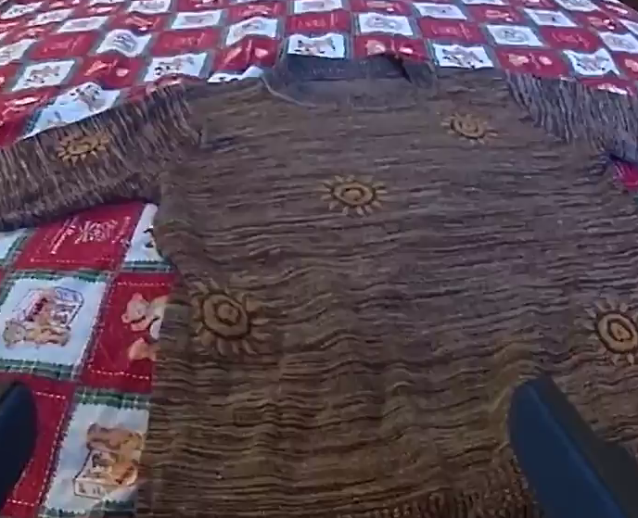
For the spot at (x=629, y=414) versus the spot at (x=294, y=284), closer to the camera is the spot at (x=629, y=414).
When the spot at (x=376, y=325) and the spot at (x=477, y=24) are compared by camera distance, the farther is the spot at (x=477, y=24).
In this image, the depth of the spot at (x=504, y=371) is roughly 0.328 meters.
